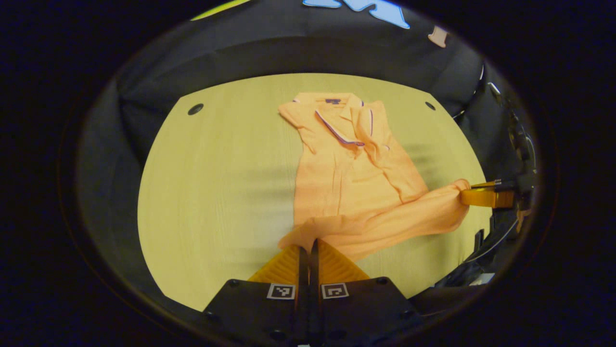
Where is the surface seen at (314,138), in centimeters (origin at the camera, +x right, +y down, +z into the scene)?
(1.7, -10.8, 38.2)

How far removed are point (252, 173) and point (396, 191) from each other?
1.114ft

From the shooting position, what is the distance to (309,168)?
1.135 ft

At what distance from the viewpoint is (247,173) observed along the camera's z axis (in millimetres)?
341

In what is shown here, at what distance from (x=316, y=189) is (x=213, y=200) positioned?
0.790 feet

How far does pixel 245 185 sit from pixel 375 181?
0.295 m

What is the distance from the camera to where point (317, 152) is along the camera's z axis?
364 mm

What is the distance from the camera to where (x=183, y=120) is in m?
0.411

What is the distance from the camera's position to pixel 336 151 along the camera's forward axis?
367mm

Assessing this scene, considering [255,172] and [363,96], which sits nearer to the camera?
[255,172]

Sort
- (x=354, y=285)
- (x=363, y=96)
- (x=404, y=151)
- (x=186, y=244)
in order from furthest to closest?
1. (x=363, y=96)
2. (x=404, y=151)
3. (x=186, y=244)
4. (x=354, y=285)

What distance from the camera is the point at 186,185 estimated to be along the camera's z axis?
12.46 inches

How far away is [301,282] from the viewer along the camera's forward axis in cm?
7.7

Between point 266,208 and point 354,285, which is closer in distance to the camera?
point 354,285

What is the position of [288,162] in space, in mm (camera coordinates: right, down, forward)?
(-44, -35, 359)

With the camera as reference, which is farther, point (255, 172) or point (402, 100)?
point (402, 100)

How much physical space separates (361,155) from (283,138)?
0.206 meters

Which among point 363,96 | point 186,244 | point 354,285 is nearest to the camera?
point 354,285

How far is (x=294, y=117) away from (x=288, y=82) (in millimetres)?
213

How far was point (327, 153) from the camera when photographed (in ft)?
1.191

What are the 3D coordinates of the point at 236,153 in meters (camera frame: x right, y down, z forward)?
(-0.186, -0.066, 0.364)

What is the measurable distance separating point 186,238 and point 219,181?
18.9cm

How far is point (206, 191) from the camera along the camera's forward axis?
1.039 feet
